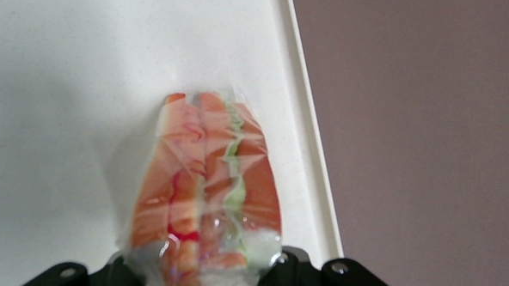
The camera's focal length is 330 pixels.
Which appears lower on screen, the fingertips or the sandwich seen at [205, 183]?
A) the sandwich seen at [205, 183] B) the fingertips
B

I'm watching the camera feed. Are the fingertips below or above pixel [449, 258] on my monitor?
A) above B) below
A

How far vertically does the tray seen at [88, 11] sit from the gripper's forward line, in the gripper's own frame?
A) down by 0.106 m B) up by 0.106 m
B

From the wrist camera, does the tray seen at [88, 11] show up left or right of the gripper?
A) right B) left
B

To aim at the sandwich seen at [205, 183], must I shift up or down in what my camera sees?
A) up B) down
A

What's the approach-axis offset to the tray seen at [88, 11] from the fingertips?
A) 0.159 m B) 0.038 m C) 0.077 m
B

